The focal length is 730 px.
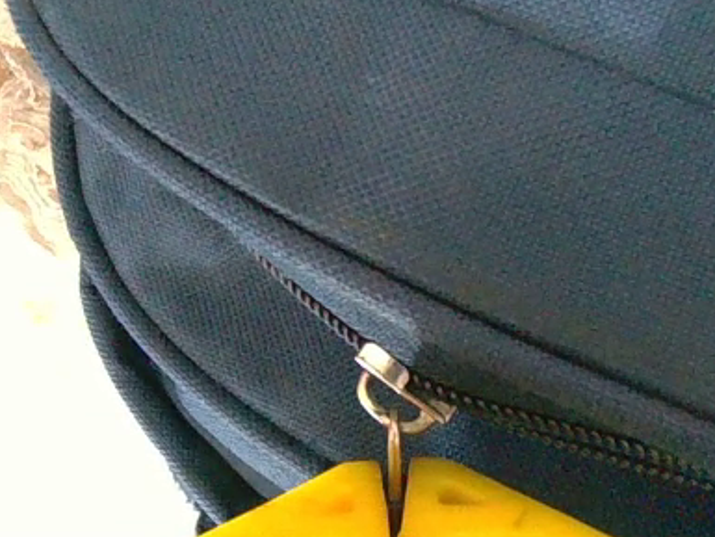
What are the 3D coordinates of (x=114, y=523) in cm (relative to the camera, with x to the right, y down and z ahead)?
(-7.8, 8.2, 24.1)

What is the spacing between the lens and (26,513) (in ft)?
0.82

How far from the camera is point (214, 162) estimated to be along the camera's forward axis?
0.305 ft

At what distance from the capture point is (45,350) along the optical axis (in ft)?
0.82

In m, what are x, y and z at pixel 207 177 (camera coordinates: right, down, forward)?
(-0.020, -0.012, 0.095)

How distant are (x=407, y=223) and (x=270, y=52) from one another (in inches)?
1.17

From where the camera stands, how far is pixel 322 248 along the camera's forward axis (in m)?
0.09

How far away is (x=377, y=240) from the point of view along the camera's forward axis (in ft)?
0.28

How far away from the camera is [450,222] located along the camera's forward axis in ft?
0.28

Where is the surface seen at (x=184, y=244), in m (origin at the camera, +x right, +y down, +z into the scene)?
(-0.025, -0.004, 0.108)

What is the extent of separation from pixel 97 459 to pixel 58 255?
70mm

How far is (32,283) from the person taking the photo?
253 mm

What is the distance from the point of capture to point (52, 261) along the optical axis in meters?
0.25

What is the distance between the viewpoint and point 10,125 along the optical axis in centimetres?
25.9
